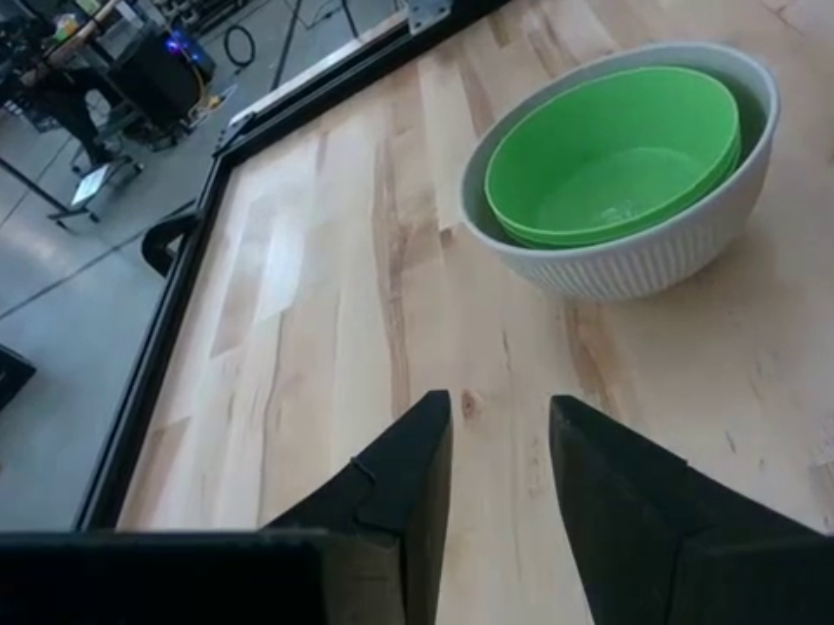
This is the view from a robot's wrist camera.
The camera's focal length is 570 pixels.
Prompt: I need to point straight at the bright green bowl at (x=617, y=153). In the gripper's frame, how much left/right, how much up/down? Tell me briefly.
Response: Shift 85 mm right and 36 mm up.

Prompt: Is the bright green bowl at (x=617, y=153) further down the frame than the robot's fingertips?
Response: No.

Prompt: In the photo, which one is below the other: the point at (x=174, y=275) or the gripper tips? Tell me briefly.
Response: In the photo, the gripper tips are below the point at (x=174, y=275).

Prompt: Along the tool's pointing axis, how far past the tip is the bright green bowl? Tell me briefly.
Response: Approximately 238 mm.

